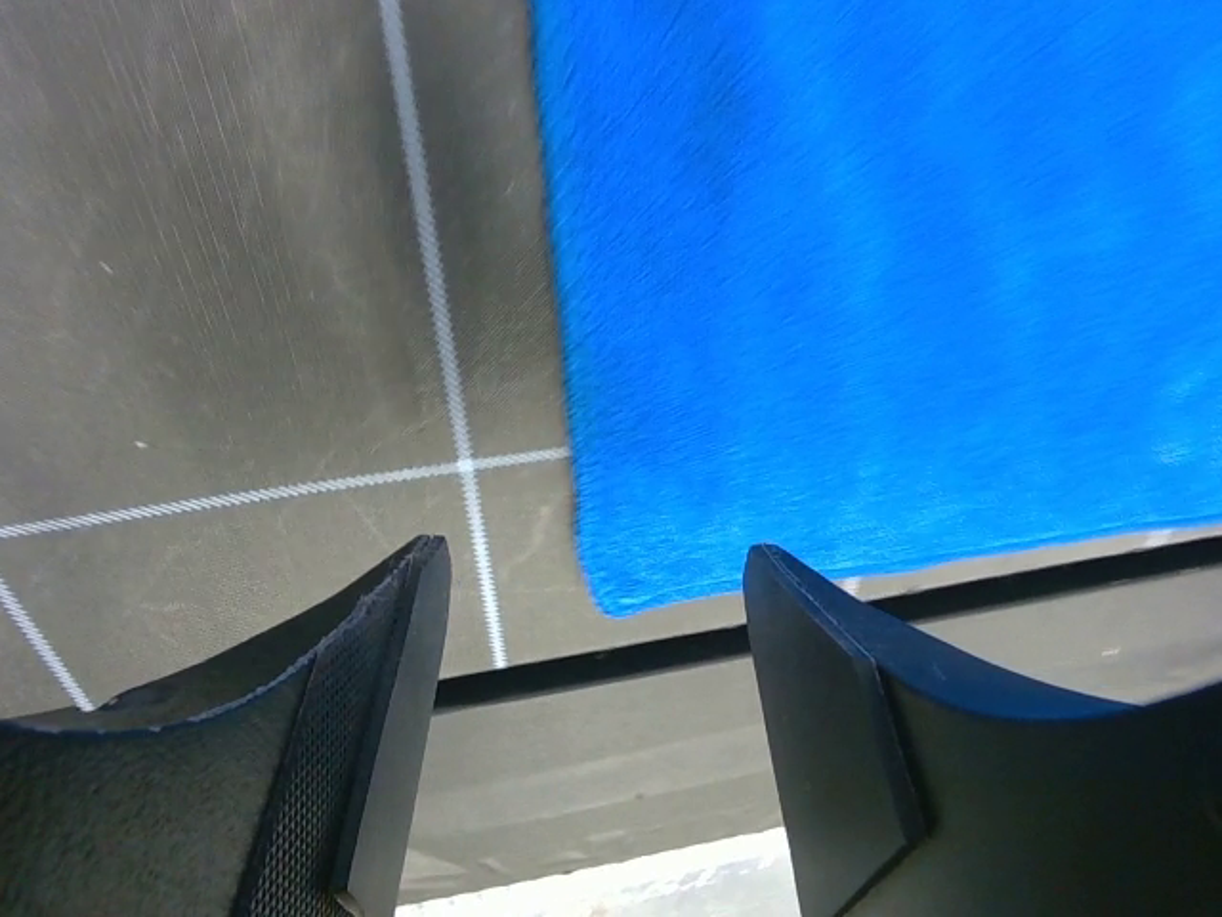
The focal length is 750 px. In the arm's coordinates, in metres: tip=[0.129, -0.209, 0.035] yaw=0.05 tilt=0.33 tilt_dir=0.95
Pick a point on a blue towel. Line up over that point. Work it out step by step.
Blue towel: pixel (888, 249)
Going straight down, the gripper lands at: (569, 468)
Offset right in the picture: about 0.067 m
Offset up in the picture: about 0.048 m
Picture right, in the arm's axes = (cos(yaw), sin(yaw)) = (cos(0.05), sin(0.05)) = (0.999, 0.050)
Picture up, in the arm's axes = (-sin(yaw), cos(yaw)) = (-0.050, 0.999)
Move = offset right * picture right + offset up * picture up = 0.067 * (0.999, 0.050) + 0.048 * (-0.050, 0.999) = (0.065, 0.051) m
Target = tip + move = (0.129, -0.209) + (0.065, 0.051) = (0.194, -0.158) m
Distance to move = sqrt(0.065^2 + 0.051^2) = 0.083 m
Lined up before moving (within 0.02 m)? 0.083 >= 0.02, so no
